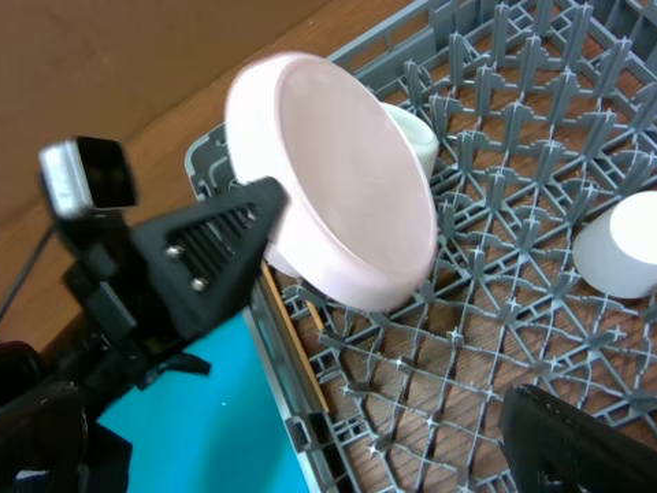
Compute the norm of the vector from the point at 173,118 to the point at 388,165. (in m) Answer in a sentence.
=> The 3D distance between the point at 173,118 and the point at 388,165 comes to 0.493 metres.
Depth estimate for the point at 170,108, please. (in m) Answer in a sentence.
=> The z-distance from the camera to the point at 170,108 is 0.684 metres.
How far off is the point at 552,299 from whoever took this picture? (in m) Answer in a sentence.
=> The image puts the point at 552,299 at a depth of 0.434 metres.
How much distance separates the camera from the point at 173,118? (in m) Answer in a sentence.
=> Judging by eye, the point at 173,118 is 0.679 metres from the camera.
Find the distance between the point at 388,165 and the camera. (in m) Tell me briefly.
=> The point at 388,165 sits 0.304 metres from the camera.
Is the point at 563,36 in front of the point at 463,447, as seen from the camera?
=> no
Length of the straight line joining the point at 552,299 and the point at 563,36? (in m) Answer in a sentence.
=> From the point at 552,299 to the point at 563,36 it is 0.300 metres.
Estimate how far from the lens the point at 99,426 is. (in m) Answer in a sentence.
=> In this image, the depth of the point at 99,426 is roughly 0.276 metres.
